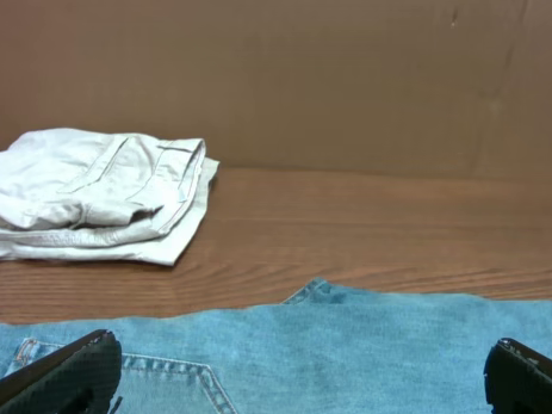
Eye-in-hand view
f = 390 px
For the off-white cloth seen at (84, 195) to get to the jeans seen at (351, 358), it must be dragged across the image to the right.
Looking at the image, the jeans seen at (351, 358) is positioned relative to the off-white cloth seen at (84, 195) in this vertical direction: down.
